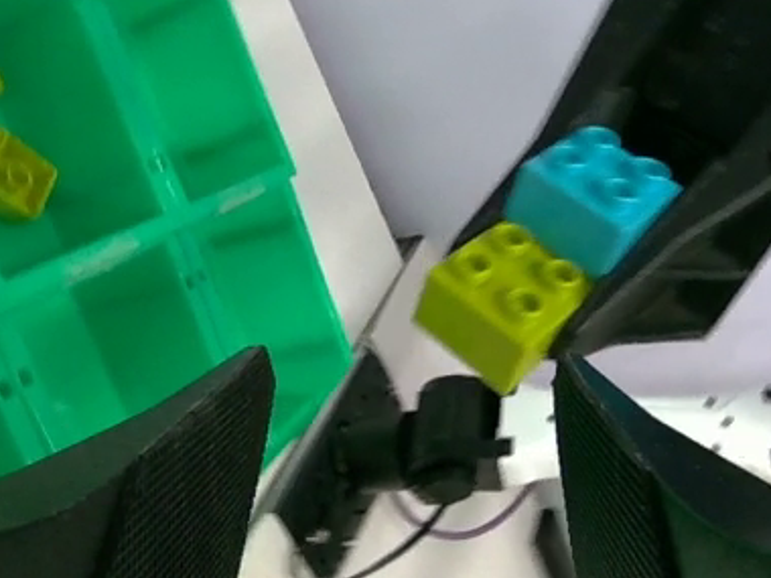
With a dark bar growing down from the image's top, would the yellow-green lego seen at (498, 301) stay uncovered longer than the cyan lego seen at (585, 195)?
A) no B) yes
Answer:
B)
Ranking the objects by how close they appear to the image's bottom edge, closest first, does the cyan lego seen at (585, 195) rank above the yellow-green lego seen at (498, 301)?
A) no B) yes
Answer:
A)
